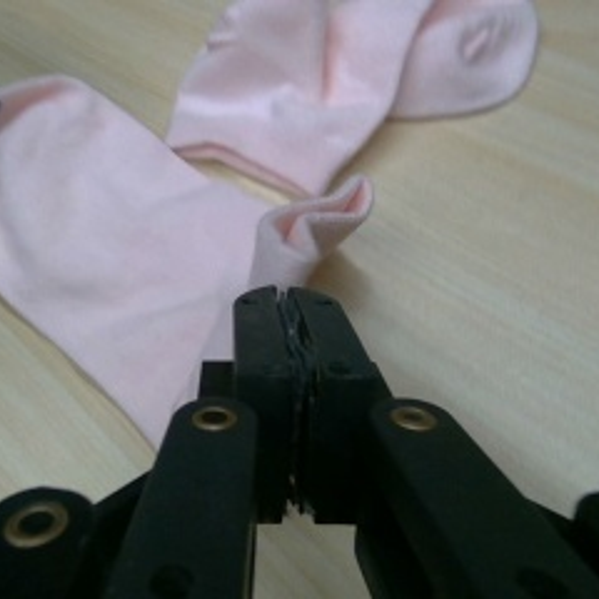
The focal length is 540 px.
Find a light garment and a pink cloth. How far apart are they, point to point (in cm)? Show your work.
Light garment: at (313, 68), depth ≈ 19.4 cm
Pink cloth: at (123, 245), depth ≈ 17.8 cm
Difference across the image ≈ 9.2 cm
Depth difference = 19.4 - 17.8 = 1.6 cm
Distance = √(difference across the image² + depth difference²) = √(9.2² + 1.6²) = 9.3 cm
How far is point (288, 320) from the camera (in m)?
0.097
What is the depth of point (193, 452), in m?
0.062
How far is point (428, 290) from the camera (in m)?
0.157
